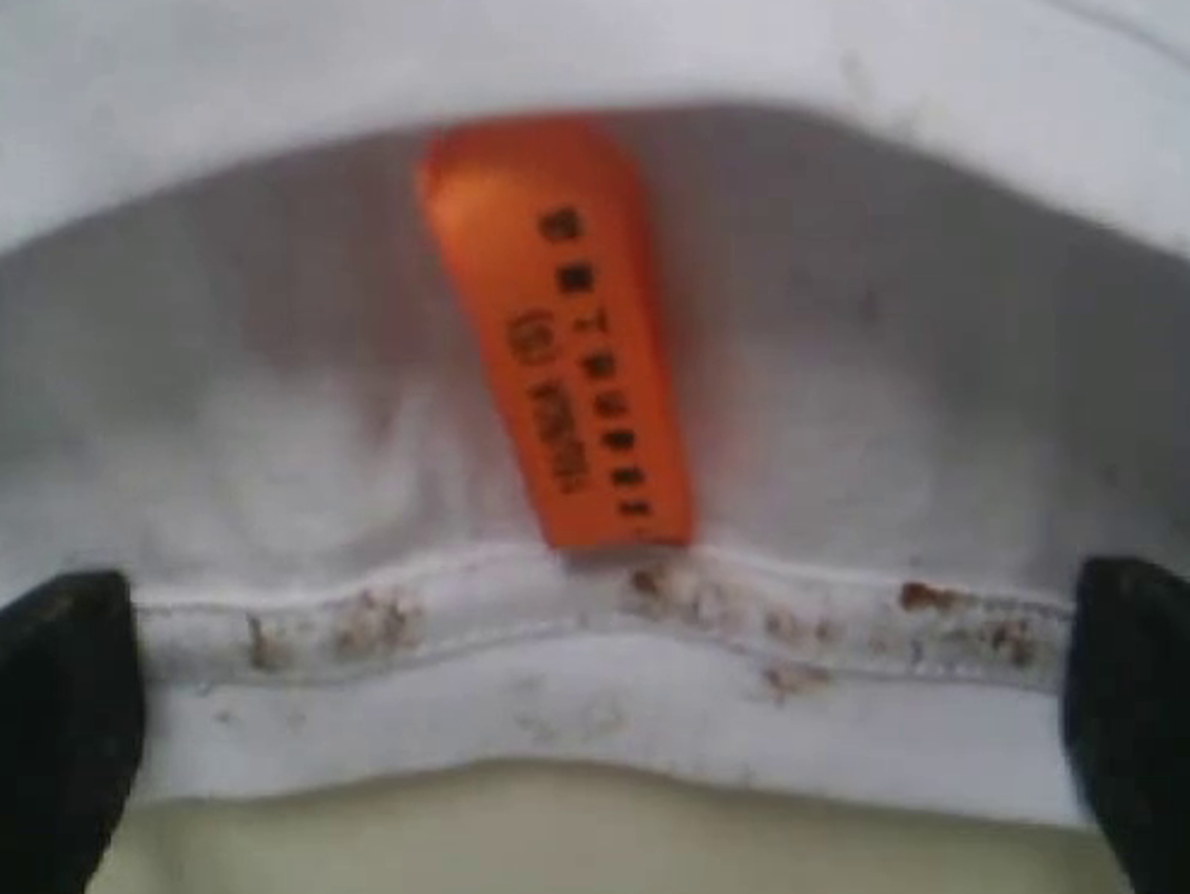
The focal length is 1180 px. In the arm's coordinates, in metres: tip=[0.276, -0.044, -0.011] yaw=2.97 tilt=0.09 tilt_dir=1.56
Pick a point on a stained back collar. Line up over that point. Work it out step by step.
Stained back collar: at (620, 634)
Where the gripper would land: (606, 637)
Error right in the image ≈ 0.001 m
Error up in the image ≈ -0.001 m
Image right, in the arm's axes = (cos(yaw), sin(yaw)) = (cos(2.97), sin(2.97)) = (-0.985, 0.171)
Image up, in the arm's axes = (-sin(yaw), cos(yaw)) = (-0.171, -0.985)
Move = error right × image right + error up × image up = 0.001 × (-0.985, 0.171) + (-0.001) × (-0.171, -0.985) = (-0.001, 0.001) m
Target = tip + move = (0.276, -0.044) + (-0.001, 0.001) = (0.275, -0.043) m
Length of the move = √((-0.001)² + 0.001²) = 0.001 m
Lined up before the move (within 0.02 m)? 0.001 < 0.02, so yes
